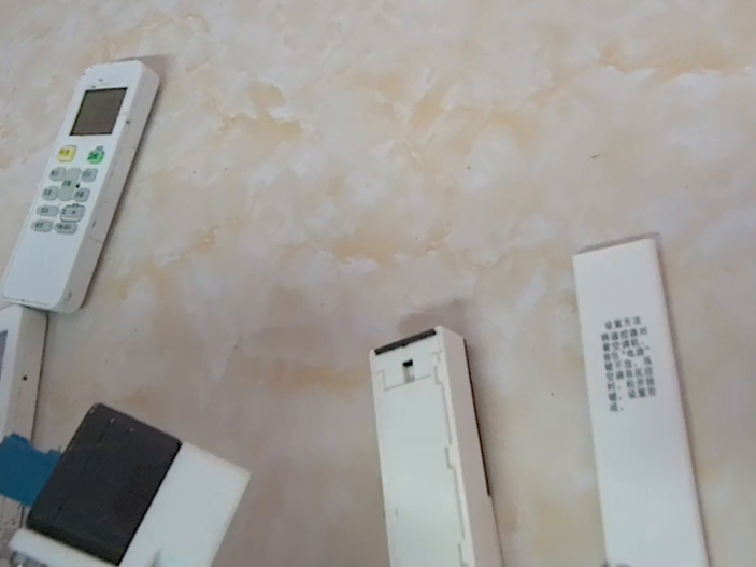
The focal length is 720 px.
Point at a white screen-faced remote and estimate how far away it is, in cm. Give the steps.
Pixel: (69, 210)
Edges: (36, 307), (122, 61)
Apparent span = √((122 - 36)² + (307 - 61)²) = 261 px
Actual span ≈ 13.1 cm
Distance = focal length × actual span / apparent span = 720 × 13.1 / 261 = 36.1 cm
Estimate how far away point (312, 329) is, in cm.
29.8
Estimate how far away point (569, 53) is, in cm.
28.9
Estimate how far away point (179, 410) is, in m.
0.315
